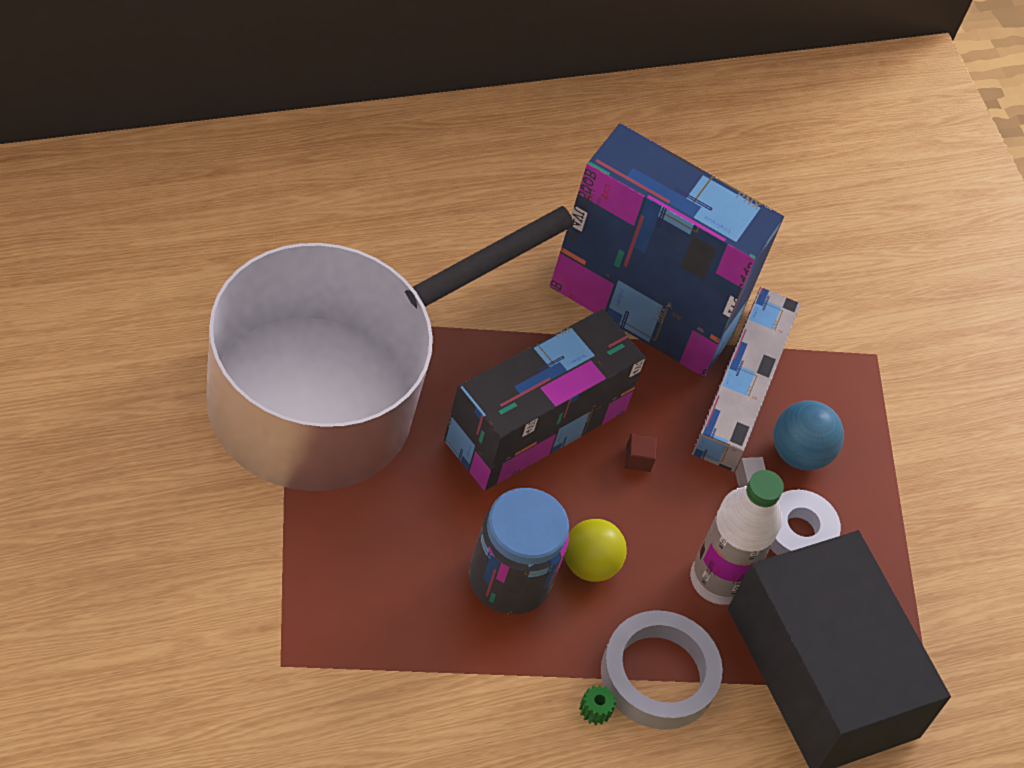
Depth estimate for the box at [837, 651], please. 1.93 meters
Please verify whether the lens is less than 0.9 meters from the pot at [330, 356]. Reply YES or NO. NO
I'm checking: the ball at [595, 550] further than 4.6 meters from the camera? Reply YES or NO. NO
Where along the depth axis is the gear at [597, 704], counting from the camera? 1.96 meters
